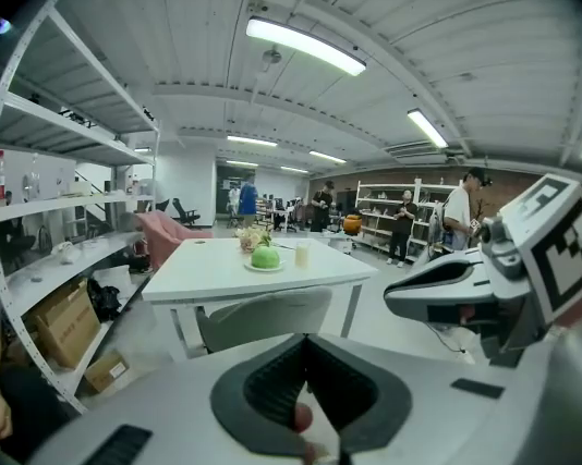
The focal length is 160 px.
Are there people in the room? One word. Yes
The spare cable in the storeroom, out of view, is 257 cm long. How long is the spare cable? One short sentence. The spare cable is 257 cm long.
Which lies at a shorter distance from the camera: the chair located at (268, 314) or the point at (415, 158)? The chair located at (268, 314)
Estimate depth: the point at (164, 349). 2.7 ft
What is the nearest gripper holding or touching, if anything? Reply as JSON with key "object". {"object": "small reddish round item"}
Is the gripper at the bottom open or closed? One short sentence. The gripper is partly open.
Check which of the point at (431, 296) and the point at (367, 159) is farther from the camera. The point at (367, 159)
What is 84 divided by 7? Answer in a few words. It is twelve.
